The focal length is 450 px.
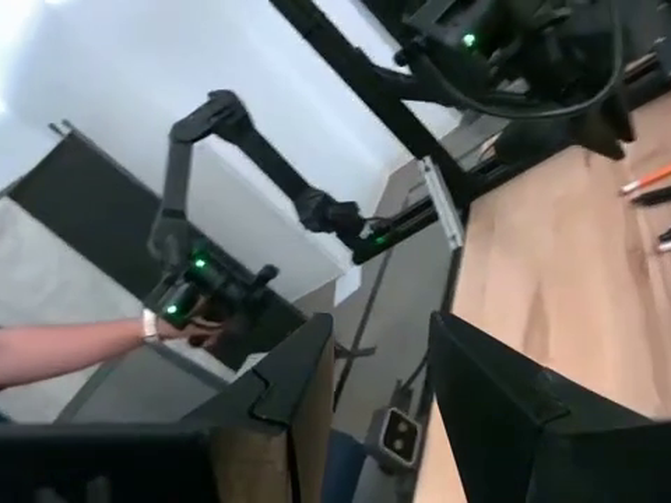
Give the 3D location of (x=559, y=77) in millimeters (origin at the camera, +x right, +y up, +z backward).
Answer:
(186, 145, -371)

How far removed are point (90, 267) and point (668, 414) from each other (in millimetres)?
2266

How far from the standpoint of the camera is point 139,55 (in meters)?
2.759

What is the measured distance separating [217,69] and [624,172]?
2.925 metres

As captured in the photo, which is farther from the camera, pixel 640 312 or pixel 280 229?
pixel 280 229

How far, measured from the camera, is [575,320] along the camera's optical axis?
41.4cm

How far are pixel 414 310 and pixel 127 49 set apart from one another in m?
2.280

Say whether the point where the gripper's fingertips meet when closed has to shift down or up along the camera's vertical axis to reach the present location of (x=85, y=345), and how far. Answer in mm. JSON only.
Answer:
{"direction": "down", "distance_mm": 113}

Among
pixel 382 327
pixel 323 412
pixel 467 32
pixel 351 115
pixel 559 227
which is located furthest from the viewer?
pixel 351 115

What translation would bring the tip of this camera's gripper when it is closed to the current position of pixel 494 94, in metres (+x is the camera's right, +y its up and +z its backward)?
(0.114, 0.145, -0.251)

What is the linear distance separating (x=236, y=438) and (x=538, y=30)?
410 millimetres

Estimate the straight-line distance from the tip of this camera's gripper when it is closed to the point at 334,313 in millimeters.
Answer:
2985

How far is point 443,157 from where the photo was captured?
27.76 inches

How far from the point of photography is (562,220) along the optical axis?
52.7 centimetres

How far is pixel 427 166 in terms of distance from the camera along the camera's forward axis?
70.9cm

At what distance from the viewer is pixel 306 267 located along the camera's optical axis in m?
3.392

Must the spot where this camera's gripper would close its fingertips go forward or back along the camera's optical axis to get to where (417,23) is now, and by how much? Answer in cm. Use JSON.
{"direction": "forward", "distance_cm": 23.3}

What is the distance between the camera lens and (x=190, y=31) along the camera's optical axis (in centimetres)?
285.2

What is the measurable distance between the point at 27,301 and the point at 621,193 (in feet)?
7.153

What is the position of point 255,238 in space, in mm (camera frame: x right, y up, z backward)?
(-569, 94, -3248)

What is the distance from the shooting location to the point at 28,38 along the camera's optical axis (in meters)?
2.558

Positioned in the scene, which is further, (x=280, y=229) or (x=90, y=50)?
(x=280, y=229)

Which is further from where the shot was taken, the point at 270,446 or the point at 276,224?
the point at 276,224

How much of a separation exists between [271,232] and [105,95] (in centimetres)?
133.1

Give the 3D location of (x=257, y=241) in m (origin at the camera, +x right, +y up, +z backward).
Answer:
(-0.551, 0.074, -3.257)

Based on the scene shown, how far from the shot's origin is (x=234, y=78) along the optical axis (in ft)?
9.975

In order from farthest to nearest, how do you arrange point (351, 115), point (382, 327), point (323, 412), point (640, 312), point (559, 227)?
point (351, 115), point (382, 327), point (559, 227), point (640, 312), point (323, 412)
